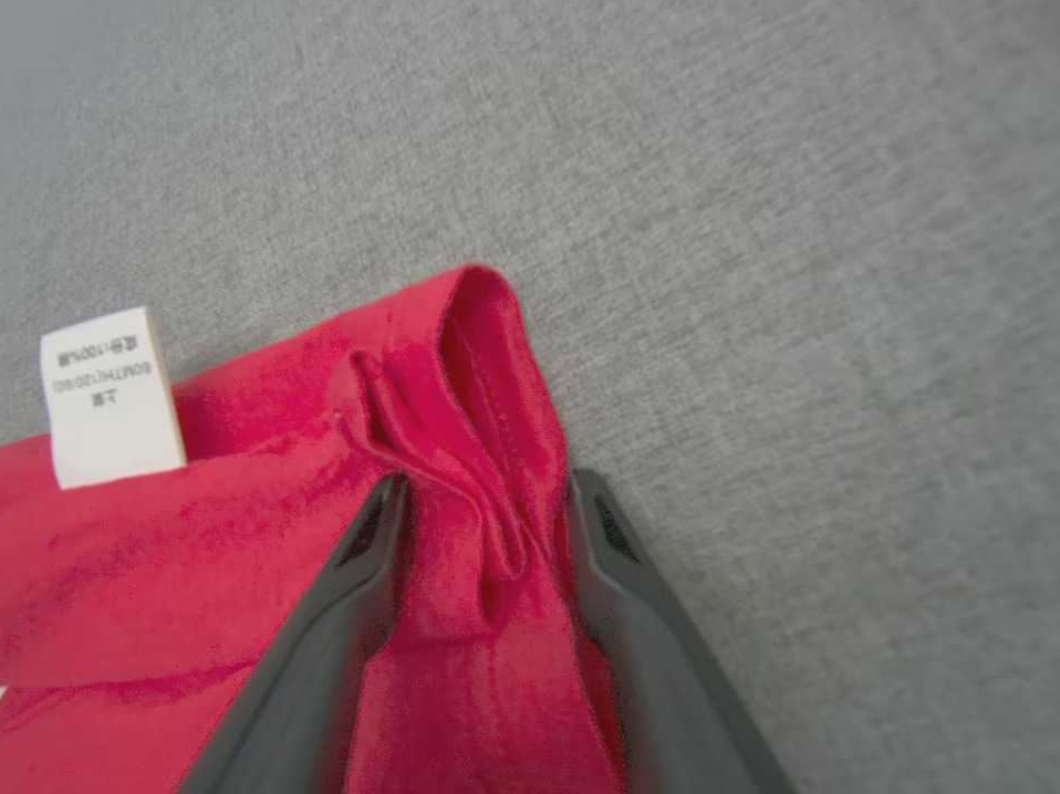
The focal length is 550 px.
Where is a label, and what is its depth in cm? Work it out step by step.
Location: (114, 430)
Endpoints: (89, 320), (123, 478)
Span in the image = √((123 − 89)² + (478 − 320)²) = 162 px
Physical span ≈ 3.1 cm
Depth = focal length × physical span ÷ span in the image = 550 × 3.1 ÷ 162 = 10.5 cm
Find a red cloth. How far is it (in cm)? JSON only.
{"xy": [100, 596], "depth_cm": 10.9}
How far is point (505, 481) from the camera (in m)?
0.094
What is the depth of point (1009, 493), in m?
0.068
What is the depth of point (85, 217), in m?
0.163
